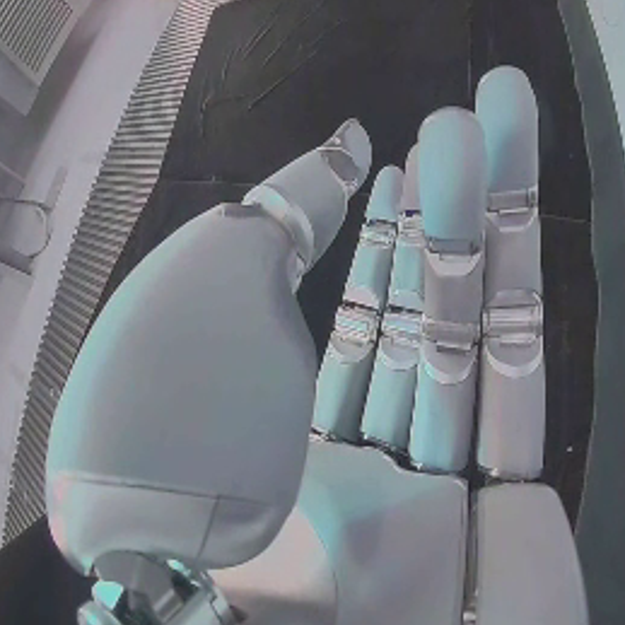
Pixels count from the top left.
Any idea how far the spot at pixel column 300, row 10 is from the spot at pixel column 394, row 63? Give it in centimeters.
47.0 cm
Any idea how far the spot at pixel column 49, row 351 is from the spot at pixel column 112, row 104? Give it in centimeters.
100.9 cm
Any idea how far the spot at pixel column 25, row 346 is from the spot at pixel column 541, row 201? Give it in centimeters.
199.0 cm
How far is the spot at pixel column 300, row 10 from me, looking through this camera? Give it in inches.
39.8 in
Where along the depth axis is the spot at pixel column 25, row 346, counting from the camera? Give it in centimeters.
120.2 cm
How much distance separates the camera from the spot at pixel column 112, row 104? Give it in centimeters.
133.1 cm
